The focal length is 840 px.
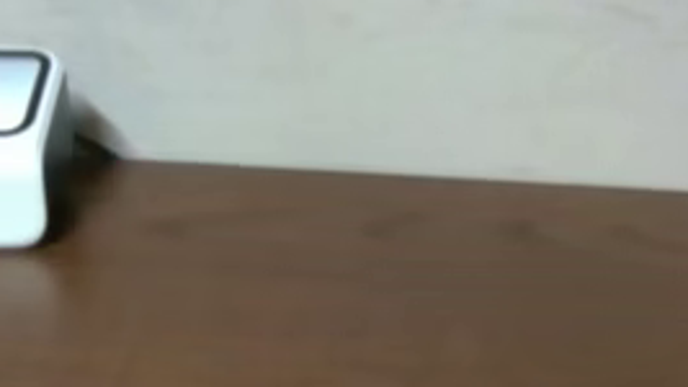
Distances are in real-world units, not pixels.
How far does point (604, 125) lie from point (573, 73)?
0.144 feet

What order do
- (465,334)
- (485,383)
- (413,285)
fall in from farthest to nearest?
(413,285), (465,334), (485,383)

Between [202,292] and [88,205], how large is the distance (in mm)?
138

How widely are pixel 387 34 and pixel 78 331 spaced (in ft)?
0.922

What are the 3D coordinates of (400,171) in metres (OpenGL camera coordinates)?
(0.042, 0.015, -0.611)

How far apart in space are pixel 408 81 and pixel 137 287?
0.773 feet

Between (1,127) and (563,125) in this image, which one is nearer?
(1,127)

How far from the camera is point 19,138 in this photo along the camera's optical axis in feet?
1.590

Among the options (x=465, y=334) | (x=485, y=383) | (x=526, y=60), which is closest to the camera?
(x=485, y=383)

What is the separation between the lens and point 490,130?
59.3 cm

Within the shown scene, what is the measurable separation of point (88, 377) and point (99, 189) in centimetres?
21.3

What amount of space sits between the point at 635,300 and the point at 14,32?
442 mm

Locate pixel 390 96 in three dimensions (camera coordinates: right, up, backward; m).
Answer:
(0.033, 0.066, -0.590)

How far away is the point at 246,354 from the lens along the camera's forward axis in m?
0.408

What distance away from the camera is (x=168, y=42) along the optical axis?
0.588m

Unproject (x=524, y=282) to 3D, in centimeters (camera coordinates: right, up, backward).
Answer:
(10.4, -5.1, -47.5)

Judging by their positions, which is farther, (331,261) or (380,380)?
(331,261)

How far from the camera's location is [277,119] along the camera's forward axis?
60.4cm

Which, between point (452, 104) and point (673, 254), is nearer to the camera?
point (673, 254)

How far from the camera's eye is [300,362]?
0.403 metres

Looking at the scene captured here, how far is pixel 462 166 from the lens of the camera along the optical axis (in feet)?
1.986

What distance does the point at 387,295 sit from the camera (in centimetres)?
46.1

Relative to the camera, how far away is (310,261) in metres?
0.493
